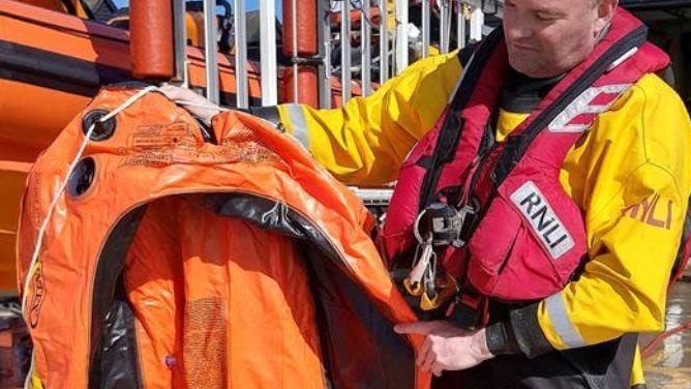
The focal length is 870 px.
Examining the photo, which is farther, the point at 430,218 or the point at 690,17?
the point at 690,17

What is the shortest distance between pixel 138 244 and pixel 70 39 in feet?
3.74

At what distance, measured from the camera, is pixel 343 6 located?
133 inches

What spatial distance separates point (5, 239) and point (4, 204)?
0.20 m

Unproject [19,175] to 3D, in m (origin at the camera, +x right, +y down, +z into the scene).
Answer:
(-1.09, -0.06, 2.97)

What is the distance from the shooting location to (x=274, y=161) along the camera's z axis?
1.88 metres

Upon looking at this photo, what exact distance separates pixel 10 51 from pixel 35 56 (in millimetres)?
77

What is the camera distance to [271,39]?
3.10 m

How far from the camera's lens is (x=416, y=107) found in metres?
1.99

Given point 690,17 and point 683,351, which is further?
point 690,17

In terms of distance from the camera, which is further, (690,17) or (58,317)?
(690,17)

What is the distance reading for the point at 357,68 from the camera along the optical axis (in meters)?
4.38

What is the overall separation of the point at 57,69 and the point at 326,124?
1164 millimetres

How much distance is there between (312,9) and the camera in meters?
3.22

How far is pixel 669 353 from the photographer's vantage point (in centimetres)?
492

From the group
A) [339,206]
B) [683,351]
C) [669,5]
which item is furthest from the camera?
[669,5]

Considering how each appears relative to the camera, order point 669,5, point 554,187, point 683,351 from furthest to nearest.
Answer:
point 669,5, point 683,351, point 554,187

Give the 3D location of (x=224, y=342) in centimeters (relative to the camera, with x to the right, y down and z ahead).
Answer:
(-28, 34, 201)

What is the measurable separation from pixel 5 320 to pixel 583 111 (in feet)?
17.6

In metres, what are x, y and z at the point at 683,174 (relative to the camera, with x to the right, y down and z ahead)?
(0.61, -0.04, 1.55)

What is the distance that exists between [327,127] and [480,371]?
2.30ft

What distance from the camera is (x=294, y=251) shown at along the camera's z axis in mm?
2051

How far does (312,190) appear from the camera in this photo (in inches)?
73.4
